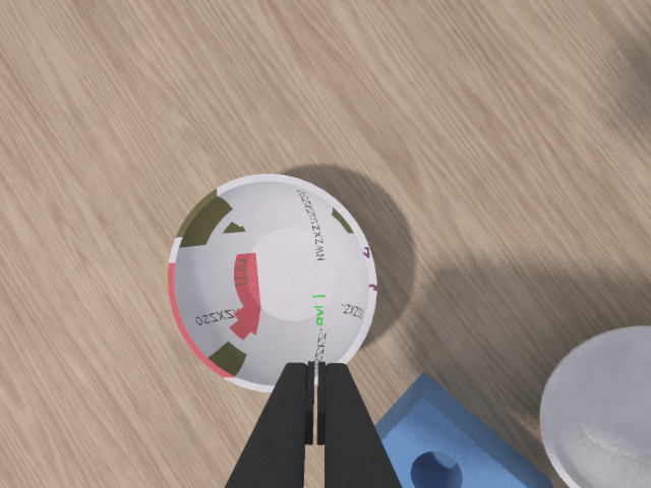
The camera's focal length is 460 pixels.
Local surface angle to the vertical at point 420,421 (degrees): 90
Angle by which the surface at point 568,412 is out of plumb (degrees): 54
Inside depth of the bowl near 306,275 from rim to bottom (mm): 36
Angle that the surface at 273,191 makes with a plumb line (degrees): 26
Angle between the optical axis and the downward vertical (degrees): 13
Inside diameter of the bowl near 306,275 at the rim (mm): 92
